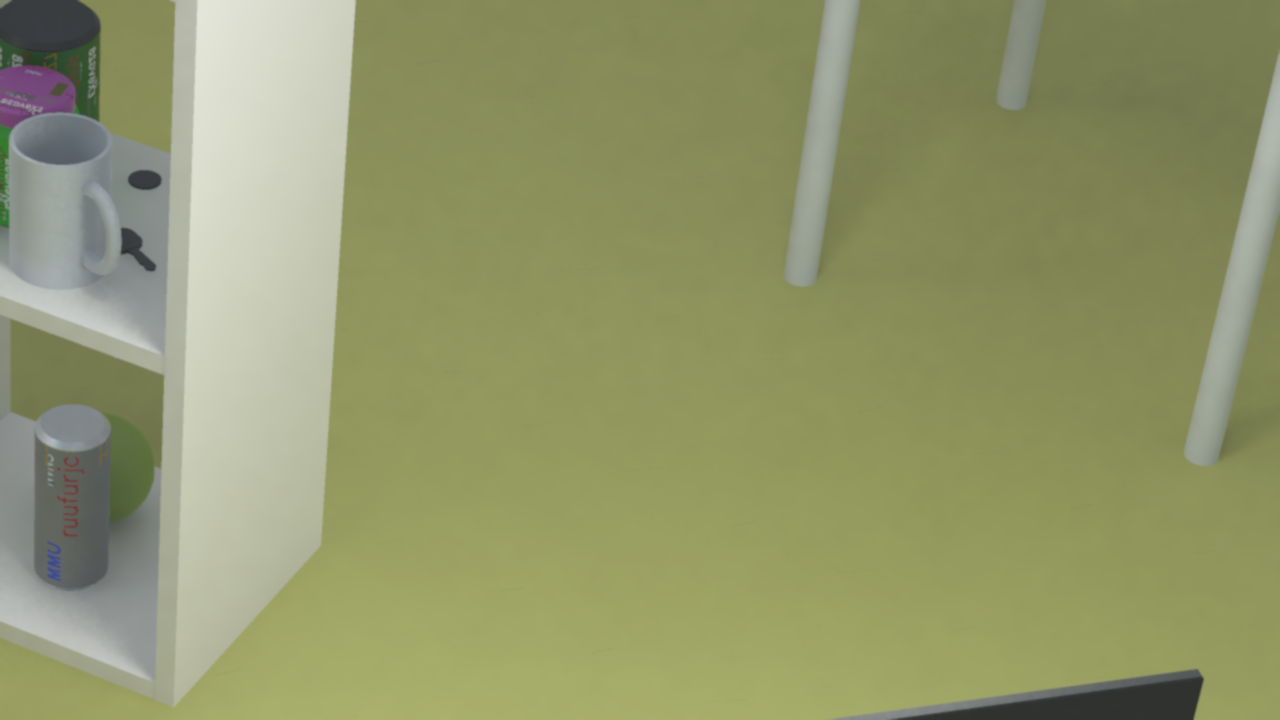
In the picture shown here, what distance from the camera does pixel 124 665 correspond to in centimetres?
251.9

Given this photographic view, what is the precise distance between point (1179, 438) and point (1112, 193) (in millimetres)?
363

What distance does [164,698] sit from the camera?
98.86 inches

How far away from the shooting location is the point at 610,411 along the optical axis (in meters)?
2.849

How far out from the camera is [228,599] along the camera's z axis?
2541 millimetres

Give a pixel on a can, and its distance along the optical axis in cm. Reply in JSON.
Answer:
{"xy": [71, 496], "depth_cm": 252.4}

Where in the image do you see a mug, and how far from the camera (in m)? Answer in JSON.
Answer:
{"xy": [61, 202], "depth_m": 2.352}

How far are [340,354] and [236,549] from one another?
0.379 meters

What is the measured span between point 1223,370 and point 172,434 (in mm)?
887

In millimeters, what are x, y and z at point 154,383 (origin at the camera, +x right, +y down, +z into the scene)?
(-382, 19, 2817)

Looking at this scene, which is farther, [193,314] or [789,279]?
[789,279]

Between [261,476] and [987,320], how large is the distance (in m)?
0.749

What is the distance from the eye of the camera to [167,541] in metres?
2.430

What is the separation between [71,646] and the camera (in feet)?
8.300

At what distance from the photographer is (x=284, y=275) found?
2.443 metres

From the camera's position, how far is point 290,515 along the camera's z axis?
2598 millimetres

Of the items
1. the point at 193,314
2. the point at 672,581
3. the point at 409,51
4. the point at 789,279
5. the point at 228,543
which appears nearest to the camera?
the point at 193,314

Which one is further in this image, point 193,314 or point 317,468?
point 317,468

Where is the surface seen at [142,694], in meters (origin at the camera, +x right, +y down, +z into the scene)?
(-0.350, 0.236, 2.519)
